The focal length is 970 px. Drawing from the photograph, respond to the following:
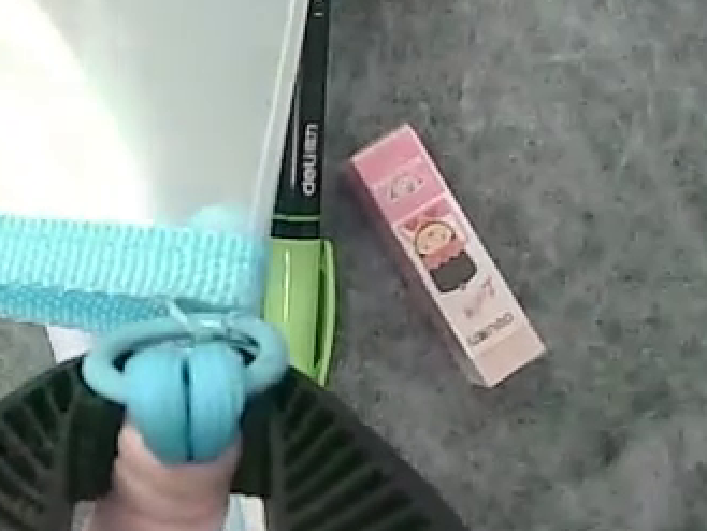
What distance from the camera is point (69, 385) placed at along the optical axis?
0.117 m

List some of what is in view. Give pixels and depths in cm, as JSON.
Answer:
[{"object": "green pen", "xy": [304, 207], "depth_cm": 21.3}, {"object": "pink eraser", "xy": [441, 252], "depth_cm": 21.6}]

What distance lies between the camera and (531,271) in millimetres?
235

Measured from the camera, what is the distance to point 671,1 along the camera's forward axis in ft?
0.803

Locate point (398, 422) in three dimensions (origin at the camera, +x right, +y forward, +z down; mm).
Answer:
(10, 228, 36)

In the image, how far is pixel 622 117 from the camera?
24.1 cm

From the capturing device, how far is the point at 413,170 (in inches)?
8.48

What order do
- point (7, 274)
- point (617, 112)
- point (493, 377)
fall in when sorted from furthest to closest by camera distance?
point (617, 112), point (493, 377), point (7, 274)

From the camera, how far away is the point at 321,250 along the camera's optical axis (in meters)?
0.216

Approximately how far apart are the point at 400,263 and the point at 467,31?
59 millimetres

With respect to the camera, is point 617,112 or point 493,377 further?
point 617,112

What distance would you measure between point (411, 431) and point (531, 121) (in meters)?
0.079

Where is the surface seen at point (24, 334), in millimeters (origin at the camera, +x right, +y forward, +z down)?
(-73, 211, 16)

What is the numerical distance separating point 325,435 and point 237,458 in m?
0.015

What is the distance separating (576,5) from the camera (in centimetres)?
24.0

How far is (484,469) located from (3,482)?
0.489 ft

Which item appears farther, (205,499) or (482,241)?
(482,241)

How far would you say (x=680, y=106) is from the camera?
244 millimetres
